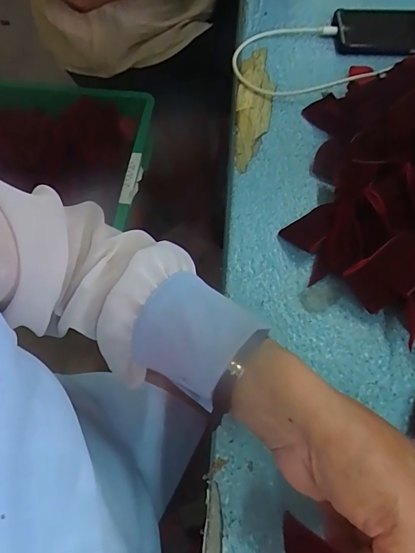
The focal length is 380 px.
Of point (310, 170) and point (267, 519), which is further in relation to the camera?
point (310, 170)

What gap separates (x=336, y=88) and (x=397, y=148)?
0.128 m

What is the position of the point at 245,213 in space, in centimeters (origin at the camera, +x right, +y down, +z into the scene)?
(3.6, -6.0, 35.7)

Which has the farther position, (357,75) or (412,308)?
(357,75)

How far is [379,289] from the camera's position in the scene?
0.295 metres

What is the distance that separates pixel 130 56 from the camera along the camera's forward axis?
0.628 meters

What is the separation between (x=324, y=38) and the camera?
46.9 cm

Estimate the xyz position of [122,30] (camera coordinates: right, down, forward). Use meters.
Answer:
(-0.137, -0.398, 0.613)

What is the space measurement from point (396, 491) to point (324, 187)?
27.1 centimetres

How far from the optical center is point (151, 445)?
1.229 feet

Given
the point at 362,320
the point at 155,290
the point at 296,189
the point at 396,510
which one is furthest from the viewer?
the point at 296,189

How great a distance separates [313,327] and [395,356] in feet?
0.216

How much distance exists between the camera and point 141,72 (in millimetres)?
650

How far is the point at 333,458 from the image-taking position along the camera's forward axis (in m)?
0.182

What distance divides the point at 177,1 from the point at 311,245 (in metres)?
0.543

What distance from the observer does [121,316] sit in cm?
24.0

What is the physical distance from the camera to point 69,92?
687 mm

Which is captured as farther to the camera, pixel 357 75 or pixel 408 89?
pixel 357 75

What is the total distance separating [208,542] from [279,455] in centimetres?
9.1

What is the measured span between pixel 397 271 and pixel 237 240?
5.23 inches

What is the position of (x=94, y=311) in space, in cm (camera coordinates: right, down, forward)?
(-7.5, 2.3, 25.3)

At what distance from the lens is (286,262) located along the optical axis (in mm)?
336

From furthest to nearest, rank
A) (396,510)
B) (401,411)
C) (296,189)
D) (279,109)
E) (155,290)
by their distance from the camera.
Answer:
(279,109) → (296,189) → (401,411) → (155,290) → (396,510)
